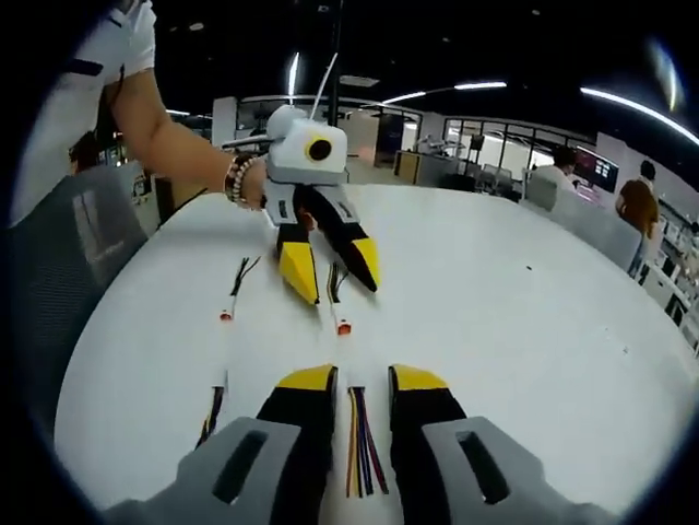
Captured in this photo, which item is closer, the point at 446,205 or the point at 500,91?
the point at 446,205

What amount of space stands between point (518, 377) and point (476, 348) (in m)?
0.04

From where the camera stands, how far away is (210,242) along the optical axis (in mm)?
275

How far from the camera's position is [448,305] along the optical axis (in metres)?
0.20

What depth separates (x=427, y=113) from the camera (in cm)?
517.3

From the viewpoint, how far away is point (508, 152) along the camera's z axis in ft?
14.67

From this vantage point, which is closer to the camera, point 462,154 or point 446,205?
point 446,205

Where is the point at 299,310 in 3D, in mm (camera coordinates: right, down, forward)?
(-48, 36, 185)

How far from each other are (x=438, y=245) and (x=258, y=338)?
0.27 meters

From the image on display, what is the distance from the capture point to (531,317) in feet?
0.62

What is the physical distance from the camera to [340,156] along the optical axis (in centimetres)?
21.7

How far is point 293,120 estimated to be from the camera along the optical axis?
19.1 cm

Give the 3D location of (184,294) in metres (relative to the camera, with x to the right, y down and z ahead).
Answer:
(-0.172, 0.028, 0.179)

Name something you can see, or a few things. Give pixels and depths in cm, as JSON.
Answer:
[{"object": "desk", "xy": [492, 317], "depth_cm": 19.0}, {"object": "red connector", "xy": [342, 325], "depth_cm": 17.2}]

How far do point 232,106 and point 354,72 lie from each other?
3.11 m

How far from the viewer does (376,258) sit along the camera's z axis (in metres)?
0.20

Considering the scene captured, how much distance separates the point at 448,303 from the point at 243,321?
0.18 meters

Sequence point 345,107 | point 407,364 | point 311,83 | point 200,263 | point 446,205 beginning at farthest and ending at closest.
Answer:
point 345,107 > point 311,83 > point 446,205 > point 200,263 > point 407,364
